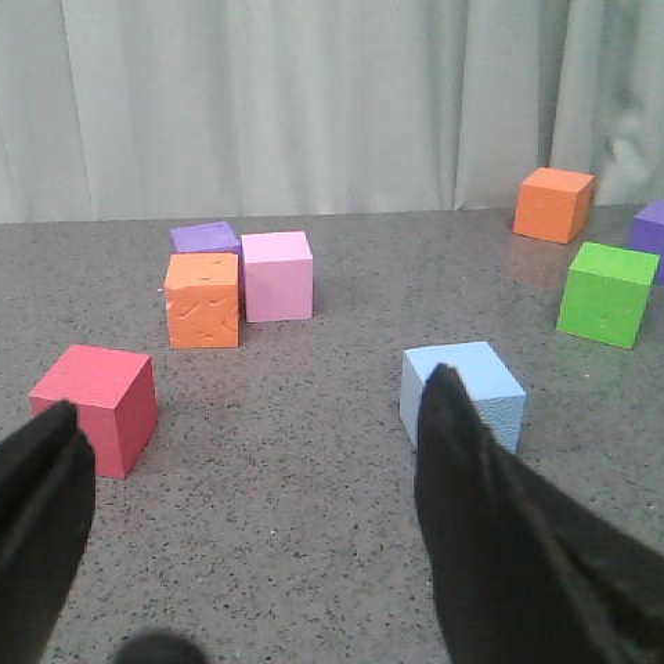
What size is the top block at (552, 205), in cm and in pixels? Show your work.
Physical span ≈ 7.8 cm
Endpoints: (547, 239), (559, 169)
Span in the image = √((559 - 547)² + (239 - 169)²) = 71 px
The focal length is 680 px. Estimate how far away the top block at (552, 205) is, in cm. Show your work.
Distance from the camera = focal length × physical span / span in the image = 680 × 7.8 / 71 = 74.7 cm
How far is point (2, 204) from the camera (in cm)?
83.3
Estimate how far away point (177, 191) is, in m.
0.82
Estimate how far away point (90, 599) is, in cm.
37.4
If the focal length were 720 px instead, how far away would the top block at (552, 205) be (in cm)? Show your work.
Distance from the camera = focal length × physical span / span in the image = 720 × 7.8 / 71 = 79.1 cm
